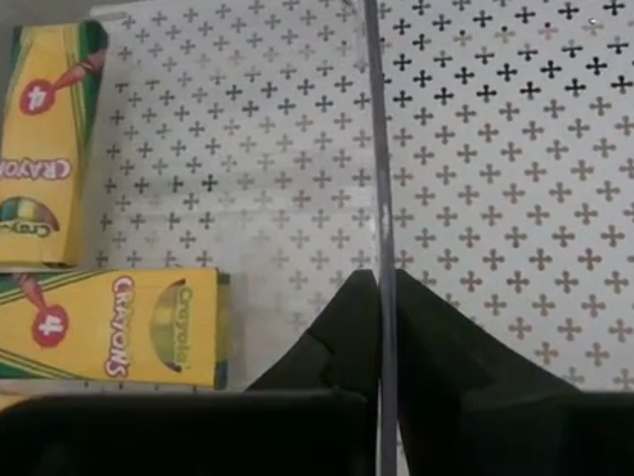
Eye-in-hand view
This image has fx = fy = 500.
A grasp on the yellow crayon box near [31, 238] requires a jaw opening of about three centimetres.
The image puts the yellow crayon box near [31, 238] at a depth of eighteen centimetres.
